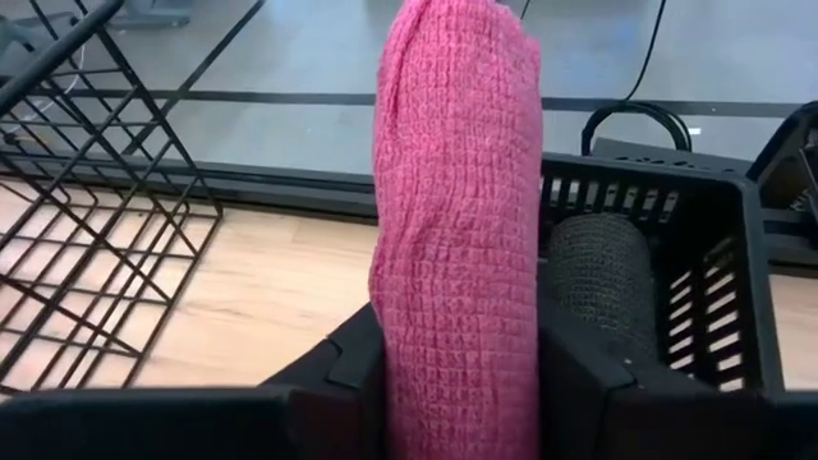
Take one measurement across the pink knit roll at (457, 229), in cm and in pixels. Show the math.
Actual span ≈ 3.0 cm
Opposite edges: (379, 229), (538, 231)
Apparent span = √((538 - 379)² + (231 - 229)²) = 159 px
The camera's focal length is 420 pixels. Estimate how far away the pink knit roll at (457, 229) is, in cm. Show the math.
Depth = focal length · actual span / apparent span = 420 · 3.0 / 159 = 7.9 cm
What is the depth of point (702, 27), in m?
1.62
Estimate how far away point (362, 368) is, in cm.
6.6
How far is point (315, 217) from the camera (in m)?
0.24
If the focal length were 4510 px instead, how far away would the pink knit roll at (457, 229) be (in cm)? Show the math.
Depth = focal length · actual span / apparent span = 4510 · 3.0 / 159 = 85.1 cm
